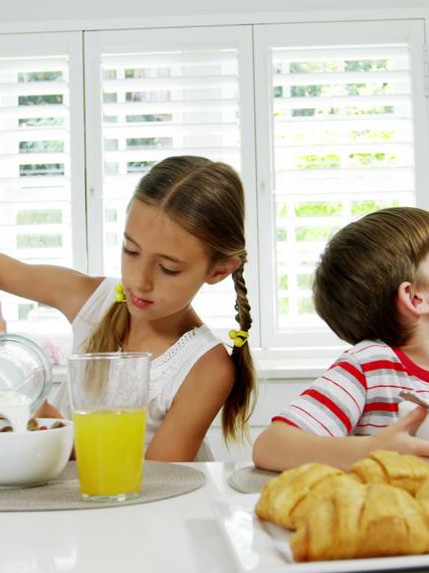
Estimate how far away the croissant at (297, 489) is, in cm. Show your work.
Endpoints: (321, 464), (265, 521)
Real size ≈ 6.8 cm
Size in pixels = √((321 − 265)² + (521 − 464)²) = 80 px
Focal length ≈ 870 px
Depth = focal length × real size / size in pixels = 870 × 6.8 / 80 = 74.0 cm
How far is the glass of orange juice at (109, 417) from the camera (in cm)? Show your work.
Endpoints: (110, 352), (110, 500)
Real size ≈ 15.6 cm
Size in pixels = 500 − 352 = 148 px
Depth = focal length × real size / size in pixels = 870 × 15.6 / 148 = 91.7 cm
